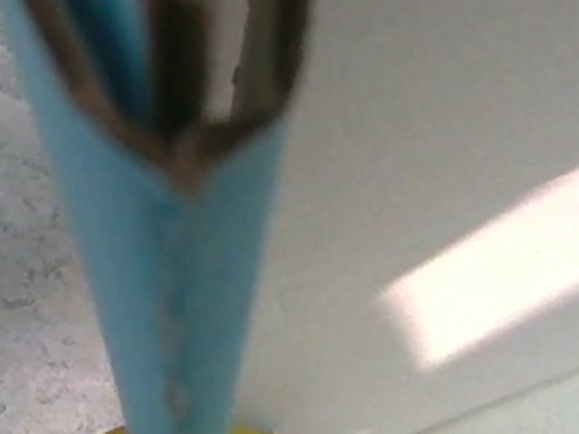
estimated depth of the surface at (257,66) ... 14 cm.
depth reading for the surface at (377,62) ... 14 cm.
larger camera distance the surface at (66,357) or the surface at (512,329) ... The surface at (512,329).
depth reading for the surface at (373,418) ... 16 cm.
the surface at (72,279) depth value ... 14 cm.
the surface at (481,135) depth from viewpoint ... 15 cm.
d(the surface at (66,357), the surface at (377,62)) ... 7 cm.
